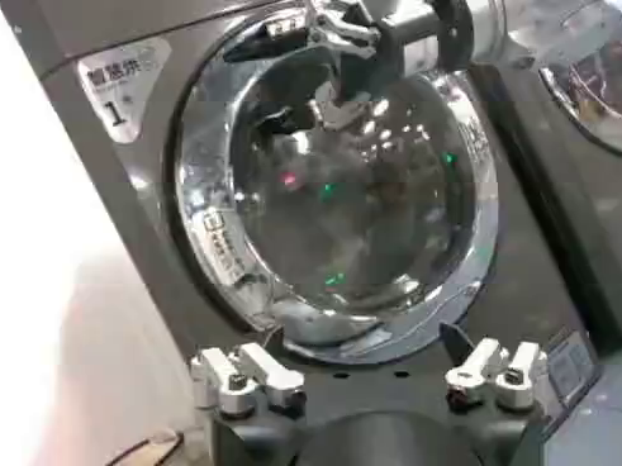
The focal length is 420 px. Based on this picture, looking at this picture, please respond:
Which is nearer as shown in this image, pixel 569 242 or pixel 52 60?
pixel 52 60

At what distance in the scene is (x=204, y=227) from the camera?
57.3cm

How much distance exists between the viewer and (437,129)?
72.9 cm

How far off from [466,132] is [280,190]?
347mm

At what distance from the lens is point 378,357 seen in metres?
0.611

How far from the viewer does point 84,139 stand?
0.589 meters

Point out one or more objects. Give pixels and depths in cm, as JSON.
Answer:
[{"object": "dryer door", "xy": [359, 177], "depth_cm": 70.6}]

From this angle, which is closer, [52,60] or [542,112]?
[52,60]

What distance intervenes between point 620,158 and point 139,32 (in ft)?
3.172

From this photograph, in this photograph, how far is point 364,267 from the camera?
0.688 m

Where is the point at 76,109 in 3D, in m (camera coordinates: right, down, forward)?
(-0.311, -0.165, 0.586)

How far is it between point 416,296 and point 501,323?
0.693 ft

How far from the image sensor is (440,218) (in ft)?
2.380

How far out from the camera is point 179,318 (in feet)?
1.916

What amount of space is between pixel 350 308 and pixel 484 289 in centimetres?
28.0

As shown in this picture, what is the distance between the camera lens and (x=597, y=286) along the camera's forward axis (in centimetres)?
82.1

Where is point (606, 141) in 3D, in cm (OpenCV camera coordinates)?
(64.4, -20.1, 85.6)
